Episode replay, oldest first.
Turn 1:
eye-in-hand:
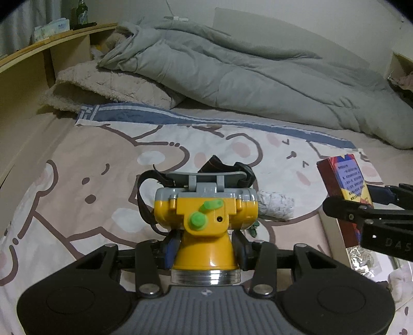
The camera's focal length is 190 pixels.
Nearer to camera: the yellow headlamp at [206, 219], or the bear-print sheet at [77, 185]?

The yellow headlamp.

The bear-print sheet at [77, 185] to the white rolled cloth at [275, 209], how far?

39.0 cm.

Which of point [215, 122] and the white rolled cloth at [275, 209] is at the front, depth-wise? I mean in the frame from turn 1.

The white rolled cloth at [275, 209].

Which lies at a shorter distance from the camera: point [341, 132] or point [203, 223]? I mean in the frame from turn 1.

Point [203, 223].

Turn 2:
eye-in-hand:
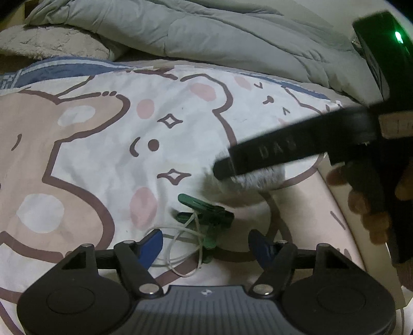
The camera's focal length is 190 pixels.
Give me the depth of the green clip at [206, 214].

17.1 cm.

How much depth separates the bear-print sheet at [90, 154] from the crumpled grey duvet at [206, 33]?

21.5 cm.

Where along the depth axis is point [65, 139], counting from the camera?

20.4 cm.

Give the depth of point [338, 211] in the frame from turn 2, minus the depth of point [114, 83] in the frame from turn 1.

-23.5 cm.

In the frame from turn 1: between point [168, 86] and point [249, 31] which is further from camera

Point [249, 31].

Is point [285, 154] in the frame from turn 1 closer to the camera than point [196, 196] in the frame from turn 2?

No.

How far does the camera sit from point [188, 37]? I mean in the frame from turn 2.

40.6 cm.

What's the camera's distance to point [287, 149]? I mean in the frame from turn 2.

8.9 cm.

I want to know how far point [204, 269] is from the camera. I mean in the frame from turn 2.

15.5 cm.

